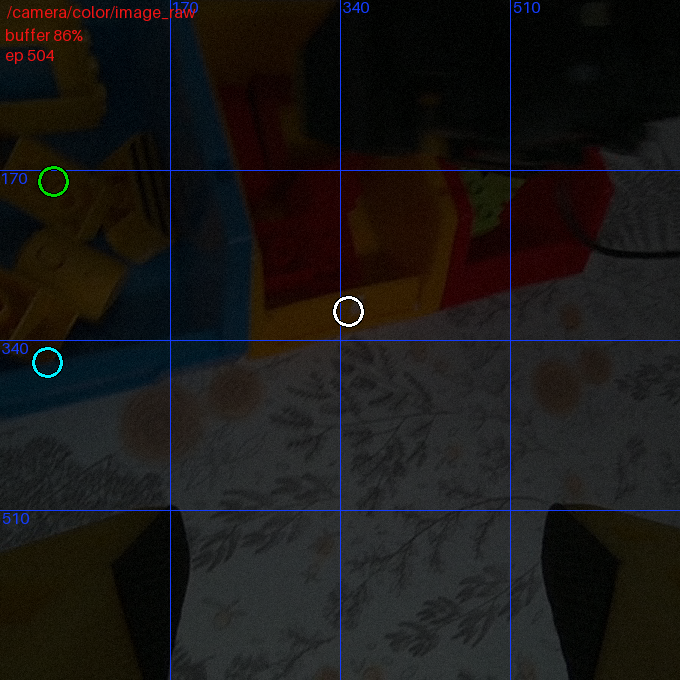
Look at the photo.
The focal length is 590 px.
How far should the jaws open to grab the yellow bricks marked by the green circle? 3.3cm.
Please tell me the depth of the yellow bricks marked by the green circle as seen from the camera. 29.7cm.
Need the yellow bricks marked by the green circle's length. 5.3cm.
